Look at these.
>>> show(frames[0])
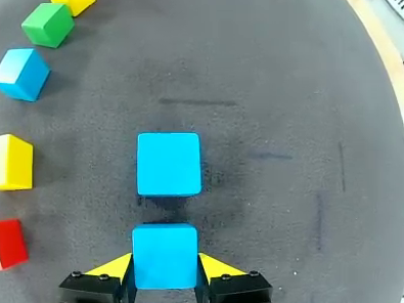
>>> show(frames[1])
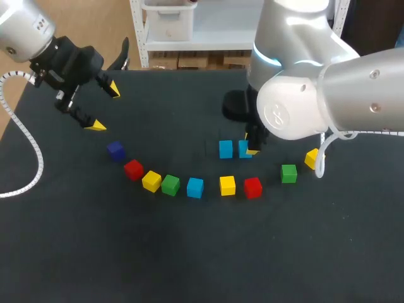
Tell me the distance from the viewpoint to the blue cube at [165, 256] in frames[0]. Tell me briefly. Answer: Approximately 8.4 centimetres.
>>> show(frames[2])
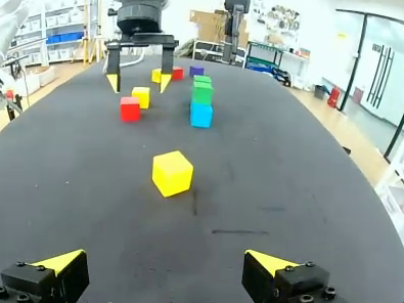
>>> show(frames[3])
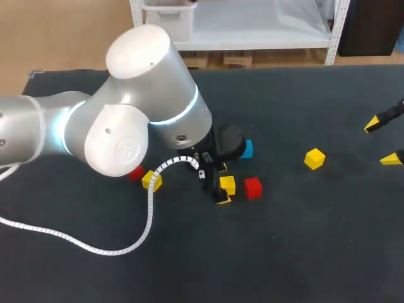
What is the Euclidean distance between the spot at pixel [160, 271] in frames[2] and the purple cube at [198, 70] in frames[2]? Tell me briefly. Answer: Close to 55.2 centimetres.
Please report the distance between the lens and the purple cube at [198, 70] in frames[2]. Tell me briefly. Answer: It's roughly 58.9 centimetres from the lens.
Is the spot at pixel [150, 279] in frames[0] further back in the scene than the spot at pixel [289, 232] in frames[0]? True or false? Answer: False.
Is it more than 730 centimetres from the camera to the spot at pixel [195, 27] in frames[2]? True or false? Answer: False.
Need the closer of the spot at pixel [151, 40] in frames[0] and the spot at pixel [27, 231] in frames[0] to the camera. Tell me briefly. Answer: The spot at pixel [27, 231] in frames[0], it seems.
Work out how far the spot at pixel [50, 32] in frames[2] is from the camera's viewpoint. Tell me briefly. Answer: I'd estimate 351.0 centimetres.
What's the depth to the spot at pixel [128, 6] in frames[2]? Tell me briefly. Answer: Estimated at 27.2 centimetres.
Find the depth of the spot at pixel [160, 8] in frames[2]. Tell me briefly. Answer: The camera is 30.6 centimetres from the spot at pixel [160, 8] in frames[2].
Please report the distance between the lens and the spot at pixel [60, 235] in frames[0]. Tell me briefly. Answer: 10.5 centimetres or so.
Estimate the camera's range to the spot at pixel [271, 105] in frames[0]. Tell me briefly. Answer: Looks like 15.2 centimetres.
